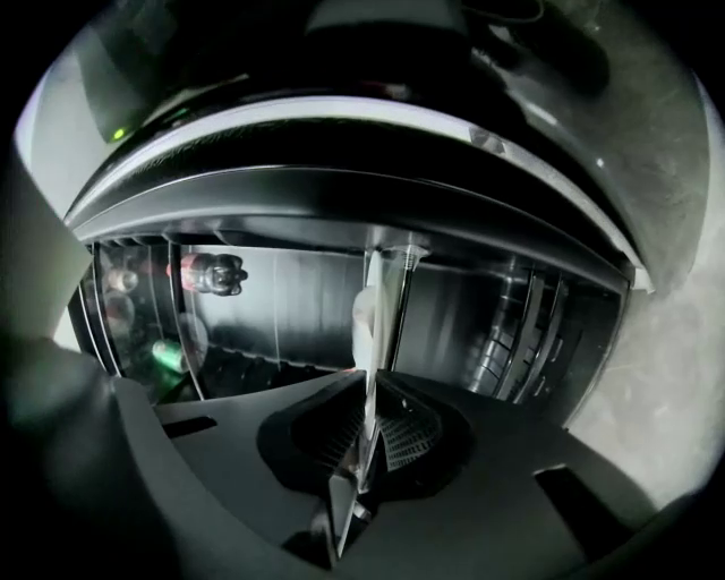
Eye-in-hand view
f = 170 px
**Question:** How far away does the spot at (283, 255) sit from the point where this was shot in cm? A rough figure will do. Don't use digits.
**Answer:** Thirty-three centimetres

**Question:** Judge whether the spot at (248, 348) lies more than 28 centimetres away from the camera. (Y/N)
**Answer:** Y

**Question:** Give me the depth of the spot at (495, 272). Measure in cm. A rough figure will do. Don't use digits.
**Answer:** Twenty-two centimetres

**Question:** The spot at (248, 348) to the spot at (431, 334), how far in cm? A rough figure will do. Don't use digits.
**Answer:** Forty-two centimetres

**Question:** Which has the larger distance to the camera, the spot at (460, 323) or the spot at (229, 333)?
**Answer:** The spot at (229, 333)

